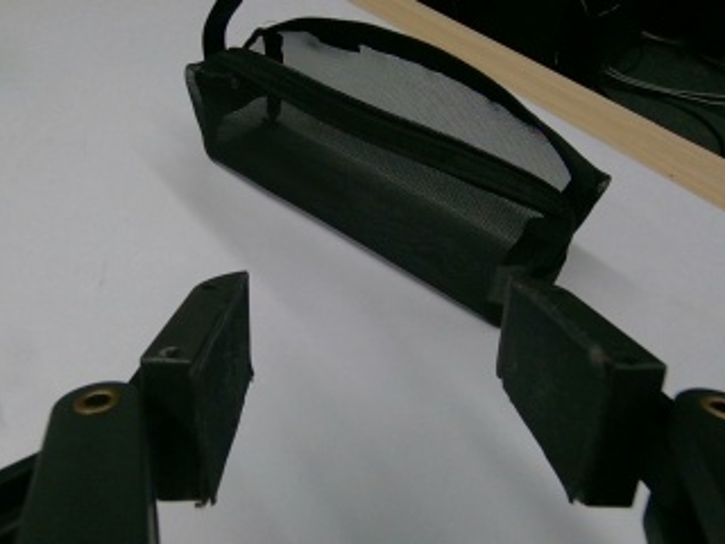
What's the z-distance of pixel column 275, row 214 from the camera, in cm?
About 26.6 cm
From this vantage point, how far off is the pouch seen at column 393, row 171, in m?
About 0.255 m
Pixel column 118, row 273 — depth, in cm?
About 23.0 cm
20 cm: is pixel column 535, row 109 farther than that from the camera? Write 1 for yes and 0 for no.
1
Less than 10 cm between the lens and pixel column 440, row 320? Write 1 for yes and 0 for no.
0
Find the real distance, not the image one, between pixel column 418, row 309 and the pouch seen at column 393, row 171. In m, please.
About 0.073 m
